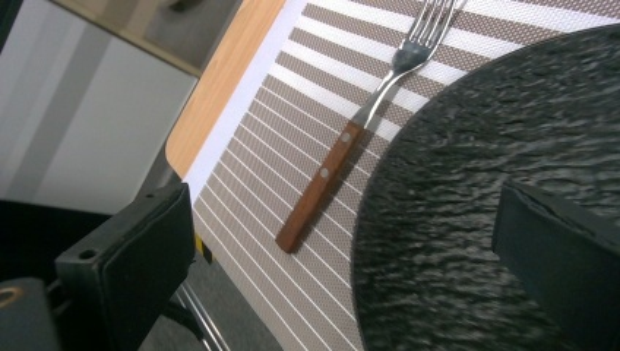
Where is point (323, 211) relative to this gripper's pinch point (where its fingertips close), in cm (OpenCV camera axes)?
(-0.1, 1.7, 10.3)

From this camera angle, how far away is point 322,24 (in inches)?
9.99

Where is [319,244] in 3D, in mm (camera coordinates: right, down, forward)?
(6, 46, 212)

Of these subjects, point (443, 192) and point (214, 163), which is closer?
point (443, 192)

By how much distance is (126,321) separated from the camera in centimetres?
6.3

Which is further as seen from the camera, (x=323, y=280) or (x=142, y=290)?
(x=323, y=280)

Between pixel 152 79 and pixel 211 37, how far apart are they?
0.371 m

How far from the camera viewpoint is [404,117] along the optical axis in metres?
0.198

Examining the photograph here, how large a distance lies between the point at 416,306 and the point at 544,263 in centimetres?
9.1

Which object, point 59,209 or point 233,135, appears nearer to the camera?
point 233,135

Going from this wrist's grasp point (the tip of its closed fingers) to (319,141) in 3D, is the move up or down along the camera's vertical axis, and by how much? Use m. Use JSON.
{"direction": "up", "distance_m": 0.033}

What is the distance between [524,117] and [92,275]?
174mm

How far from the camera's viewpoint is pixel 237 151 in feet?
0.912

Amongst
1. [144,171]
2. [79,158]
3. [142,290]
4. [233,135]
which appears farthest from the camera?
[144,171]

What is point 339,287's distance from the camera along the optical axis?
0.198 metres

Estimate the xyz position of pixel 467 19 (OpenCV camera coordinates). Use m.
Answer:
(0.094, -0.094, 0.190)

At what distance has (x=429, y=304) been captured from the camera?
15.2cm

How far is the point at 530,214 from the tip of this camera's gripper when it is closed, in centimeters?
5.7

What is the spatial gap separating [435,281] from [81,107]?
1.253 m

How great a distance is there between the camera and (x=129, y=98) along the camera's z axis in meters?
1.142

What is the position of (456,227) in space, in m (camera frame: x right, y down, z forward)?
(0.072, 0.025, 0.155)

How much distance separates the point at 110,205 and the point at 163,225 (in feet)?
4.537

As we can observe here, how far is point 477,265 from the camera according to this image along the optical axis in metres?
0.149

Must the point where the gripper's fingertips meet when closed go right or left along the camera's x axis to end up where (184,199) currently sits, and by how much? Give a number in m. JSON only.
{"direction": "left", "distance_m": 0.044}

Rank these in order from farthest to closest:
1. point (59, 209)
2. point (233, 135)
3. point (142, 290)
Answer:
point (59, 209) → point (233, 135) → point (142, 290)

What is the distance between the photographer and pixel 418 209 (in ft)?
0.532

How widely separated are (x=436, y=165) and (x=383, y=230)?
0.043 meters
